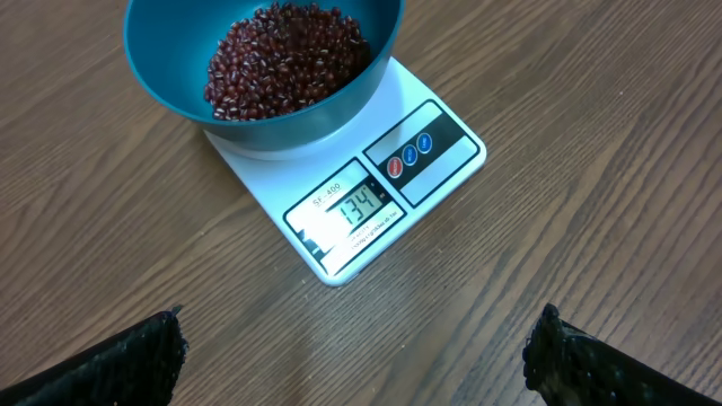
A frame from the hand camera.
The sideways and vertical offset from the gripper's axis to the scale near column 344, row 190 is 12 mm to the left and 32 mm down.
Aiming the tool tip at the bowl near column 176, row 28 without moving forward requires 128 mm to the left and 70 mm up.
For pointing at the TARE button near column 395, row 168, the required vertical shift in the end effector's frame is down.
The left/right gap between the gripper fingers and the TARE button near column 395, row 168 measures 24 mm to the right.
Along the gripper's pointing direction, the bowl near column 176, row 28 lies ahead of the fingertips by 208 mm.
